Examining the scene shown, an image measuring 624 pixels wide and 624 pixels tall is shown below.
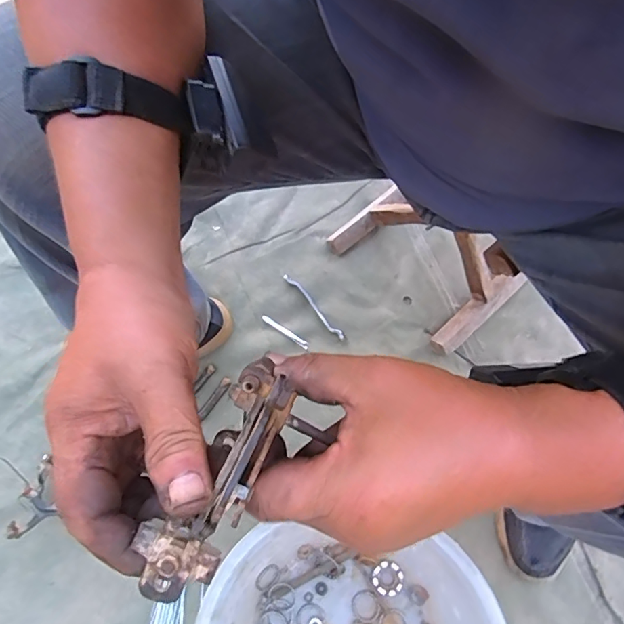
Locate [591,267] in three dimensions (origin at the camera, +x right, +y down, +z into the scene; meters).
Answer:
(0.199, -0.031, 0.356)

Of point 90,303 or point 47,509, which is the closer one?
point 90,303

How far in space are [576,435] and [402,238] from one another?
0.633 m

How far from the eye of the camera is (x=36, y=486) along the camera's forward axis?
623 mm

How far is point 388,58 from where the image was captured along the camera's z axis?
0.755 ft

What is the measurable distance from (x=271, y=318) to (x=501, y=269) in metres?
0.367

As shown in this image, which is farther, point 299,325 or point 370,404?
point 299,325

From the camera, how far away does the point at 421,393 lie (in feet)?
0.692

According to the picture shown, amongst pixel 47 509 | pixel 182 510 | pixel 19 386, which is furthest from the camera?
pixel 19 386

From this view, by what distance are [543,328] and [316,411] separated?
372mm

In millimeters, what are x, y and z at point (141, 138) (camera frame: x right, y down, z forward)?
(-86, -87, 242)

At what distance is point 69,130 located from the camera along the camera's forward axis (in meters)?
0.234

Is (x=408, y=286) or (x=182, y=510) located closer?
(x=182, y=510)

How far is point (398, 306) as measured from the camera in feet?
2.521

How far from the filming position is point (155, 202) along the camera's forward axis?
0.244 metres

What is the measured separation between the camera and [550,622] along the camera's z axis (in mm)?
615

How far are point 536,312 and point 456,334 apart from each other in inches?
5.59

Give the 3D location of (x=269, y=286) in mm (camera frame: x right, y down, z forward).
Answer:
(-69, -40, 772)

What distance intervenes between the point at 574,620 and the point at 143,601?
0.555 metres

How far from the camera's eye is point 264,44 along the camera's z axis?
333 mm

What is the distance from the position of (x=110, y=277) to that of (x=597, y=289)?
0.324 metres

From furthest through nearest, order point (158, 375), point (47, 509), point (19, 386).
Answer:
point (19, 386), point (47, 509), point (158, 375)

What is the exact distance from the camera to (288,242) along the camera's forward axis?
80.3cm
